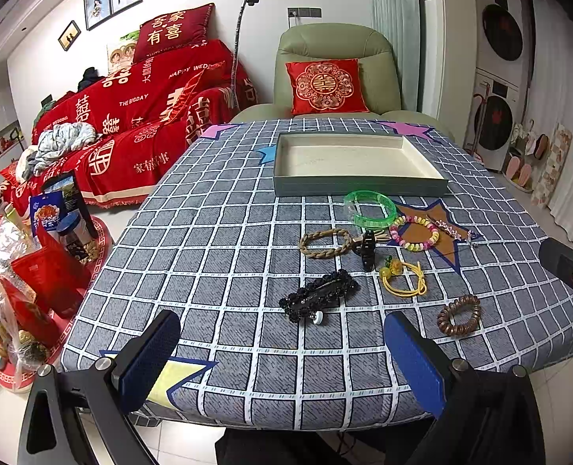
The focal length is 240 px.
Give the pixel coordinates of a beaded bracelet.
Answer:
(414, 232)

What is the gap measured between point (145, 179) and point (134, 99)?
84.4cm

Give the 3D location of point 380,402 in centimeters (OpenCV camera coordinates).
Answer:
(7.6, 13.4, 14.8)

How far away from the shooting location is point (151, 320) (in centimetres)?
21.5

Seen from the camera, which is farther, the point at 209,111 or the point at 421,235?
the point at 209,111

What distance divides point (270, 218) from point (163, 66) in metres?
1.807

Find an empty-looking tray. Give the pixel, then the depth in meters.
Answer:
[357, 183], 0.346 meters

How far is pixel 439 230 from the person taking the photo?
11.57 inches

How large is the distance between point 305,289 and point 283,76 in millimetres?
1420

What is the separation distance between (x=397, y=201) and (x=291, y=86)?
1.143 m

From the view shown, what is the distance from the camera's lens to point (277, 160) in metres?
0.412

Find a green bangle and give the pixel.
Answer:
[371, 208]

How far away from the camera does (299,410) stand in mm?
150

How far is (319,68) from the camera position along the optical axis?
3.651 ft

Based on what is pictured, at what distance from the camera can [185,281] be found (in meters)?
0.256

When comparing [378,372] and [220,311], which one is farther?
[220,311]

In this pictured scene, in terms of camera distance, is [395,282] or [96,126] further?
[96,126]

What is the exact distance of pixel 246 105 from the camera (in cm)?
156.1

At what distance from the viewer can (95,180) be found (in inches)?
46.92

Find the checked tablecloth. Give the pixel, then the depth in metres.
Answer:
(207, 225), 0.330 metres

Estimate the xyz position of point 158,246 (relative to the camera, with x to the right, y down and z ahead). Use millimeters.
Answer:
(-175, 18, 302)
